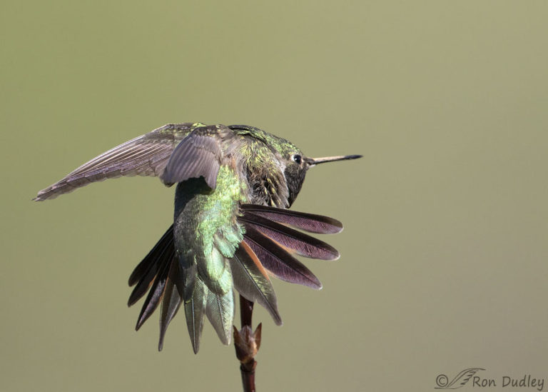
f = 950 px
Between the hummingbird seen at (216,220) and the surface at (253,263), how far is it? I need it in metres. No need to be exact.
0.02
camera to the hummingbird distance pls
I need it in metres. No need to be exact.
0.29
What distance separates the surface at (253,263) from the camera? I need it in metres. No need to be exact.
0.28
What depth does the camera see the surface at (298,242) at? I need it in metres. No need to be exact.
0.28
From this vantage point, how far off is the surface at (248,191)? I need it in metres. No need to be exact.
0.30
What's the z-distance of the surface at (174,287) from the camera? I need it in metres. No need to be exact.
0.29
